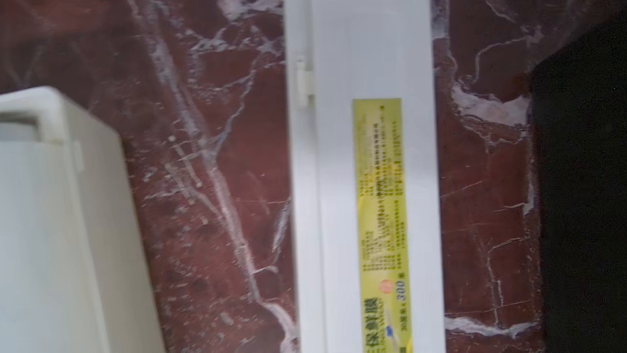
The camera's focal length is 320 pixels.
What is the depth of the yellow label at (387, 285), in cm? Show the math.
Physical span ≈ 3.0 cm
Edge pixels: (360, 287), (410, 285)
Span in pixels = sqrt((410 - 360)^2 + (287 - 285)^2) = 50 px
Depth = focal length * physical span / span in pixels = 320 * 3.0 / 50 = 19.2 cm
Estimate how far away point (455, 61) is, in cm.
23.4
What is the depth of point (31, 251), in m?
0.142
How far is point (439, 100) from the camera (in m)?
0.233
